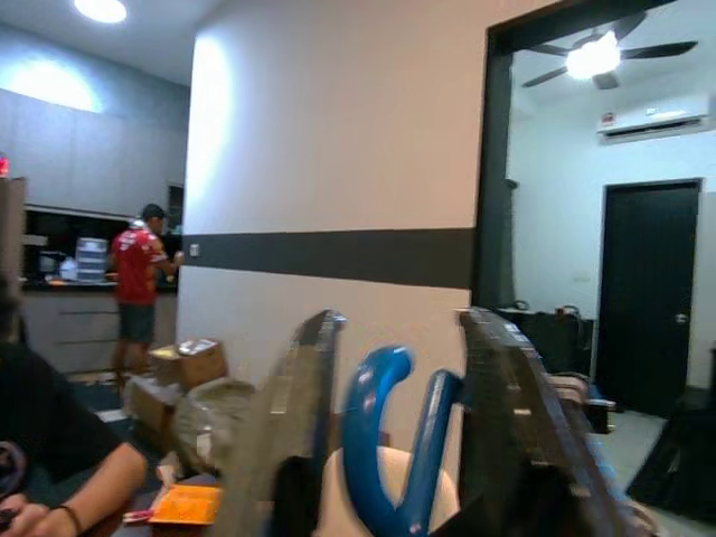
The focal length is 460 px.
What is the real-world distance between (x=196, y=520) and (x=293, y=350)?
0.751m

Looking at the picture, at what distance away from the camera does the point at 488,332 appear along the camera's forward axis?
9.4 cm

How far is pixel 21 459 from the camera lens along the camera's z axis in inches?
27.54

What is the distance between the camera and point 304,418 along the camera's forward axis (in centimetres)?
7.0

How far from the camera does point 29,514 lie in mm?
581

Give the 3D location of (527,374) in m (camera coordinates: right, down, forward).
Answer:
(0.029, 0.019, 0.079)

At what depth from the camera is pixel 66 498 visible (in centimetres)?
70.8

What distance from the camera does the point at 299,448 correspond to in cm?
6.6

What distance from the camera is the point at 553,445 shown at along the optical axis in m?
0.067

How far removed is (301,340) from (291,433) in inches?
0.99

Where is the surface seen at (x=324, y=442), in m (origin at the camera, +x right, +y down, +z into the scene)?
(-0.006, 0.029, 0.074)

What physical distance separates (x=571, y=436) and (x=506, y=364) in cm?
1.6

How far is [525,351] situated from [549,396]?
0.45 inches

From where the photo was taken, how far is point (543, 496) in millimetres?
65

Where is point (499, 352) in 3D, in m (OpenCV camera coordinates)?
(0.026, 0.017, 0.085)

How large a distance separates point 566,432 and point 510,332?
0.027m

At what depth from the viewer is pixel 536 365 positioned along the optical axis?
0.082 m
